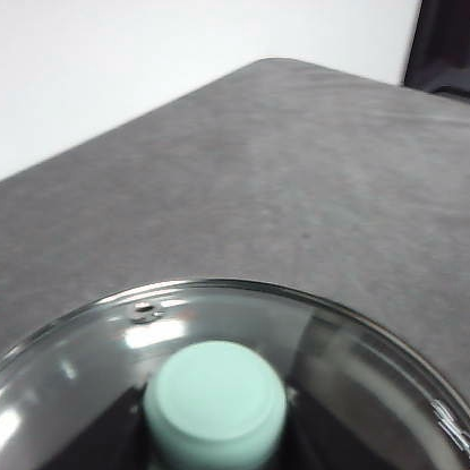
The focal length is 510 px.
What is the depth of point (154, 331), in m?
0.177
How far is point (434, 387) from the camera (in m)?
0.157
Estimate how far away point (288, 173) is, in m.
0.537
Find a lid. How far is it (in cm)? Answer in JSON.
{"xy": [39, 430], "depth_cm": 15.1}
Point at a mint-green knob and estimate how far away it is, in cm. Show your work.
Pixel: (214, 399)
Edge pixels: (145, 408), (284, 408)
Size in pixels = 284 - 145 = 139 px
Actual size ≈ 2.8 cm
Distance = focal length * actual size / size in pixels = 510 * 2.8 / 139 = 10.3 cm
